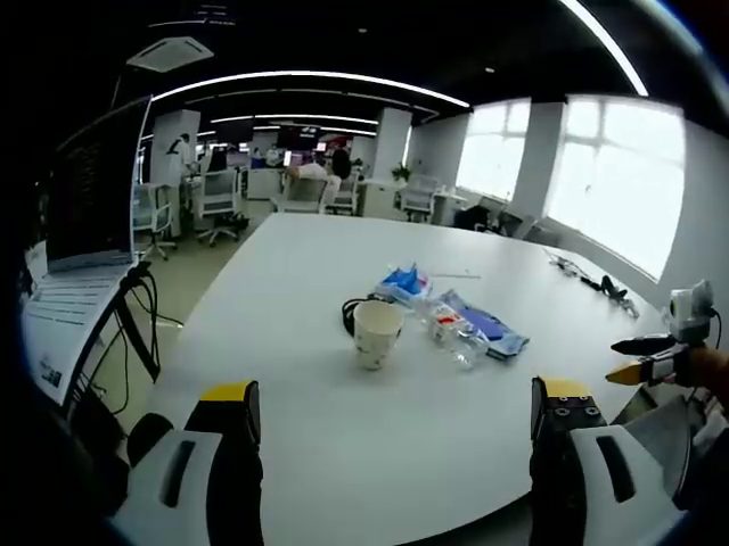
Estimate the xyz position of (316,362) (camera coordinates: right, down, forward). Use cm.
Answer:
(-10.4, 11.9, 32.8)

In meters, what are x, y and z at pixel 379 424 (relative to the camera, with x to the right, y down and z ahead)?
(-0.009, 0.174, 0.255)

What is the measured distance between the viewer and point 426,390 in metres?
0.314

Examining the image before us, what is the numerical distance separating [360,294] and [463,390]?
0.973 ft

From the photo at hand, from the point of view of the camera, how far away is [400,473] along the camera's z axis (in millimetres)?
198

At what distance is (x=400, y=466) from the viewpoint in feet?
0.676

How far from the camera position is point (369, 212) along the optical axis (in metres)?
3.287

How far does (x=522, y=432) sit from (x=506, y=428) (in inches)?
1.10

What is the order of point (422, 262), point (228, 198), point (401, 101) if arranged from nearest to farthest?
1. point (422, 262)
2. point (228, 198)
3. point (401, 101)

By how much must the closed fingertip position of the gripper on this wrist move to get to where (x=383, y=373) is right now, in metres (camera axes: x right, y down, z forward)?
(-0.004, 0.084, 0.208)

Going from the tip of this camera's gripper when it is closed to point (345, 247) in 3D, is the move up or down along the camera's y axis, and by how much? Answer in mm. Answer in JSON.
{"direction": "up", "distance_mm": 157}

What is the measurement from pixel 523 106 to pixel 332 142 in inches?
187.54

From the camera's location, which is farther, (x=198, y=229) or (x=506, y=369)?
(x=198, y=229)

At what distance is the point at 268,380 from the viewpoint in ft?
0.913

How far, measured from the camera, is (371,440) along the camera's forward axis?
23.3 centimetres

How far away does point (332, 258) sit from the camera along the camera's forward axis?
0.658 meters

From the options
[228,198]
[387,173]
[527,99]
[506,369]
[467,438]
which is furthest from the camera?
[387,173]

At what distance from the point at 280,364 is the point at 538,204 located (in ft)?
10.636

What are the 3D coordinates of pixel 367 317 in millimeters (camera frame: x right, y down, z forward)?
(-29, 52, 337)

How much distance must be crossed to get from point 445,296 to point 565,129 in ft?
10.478

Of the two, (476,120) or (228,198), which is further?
(476,120)

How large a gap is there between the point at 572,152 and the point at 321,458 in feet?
10.978

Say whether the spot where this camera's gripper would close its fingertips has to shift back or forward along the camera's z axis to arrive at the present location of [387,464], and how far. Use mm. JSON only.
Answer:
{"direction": "forward", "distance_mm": 82}

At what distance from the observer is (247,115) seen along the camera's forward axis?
392.8cm

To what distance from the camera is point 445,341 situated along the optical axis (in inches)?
15.71

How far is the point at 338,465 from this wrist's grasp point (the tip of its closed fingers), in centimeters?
17.0

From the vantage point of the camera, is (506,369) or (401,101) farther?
(401,101)
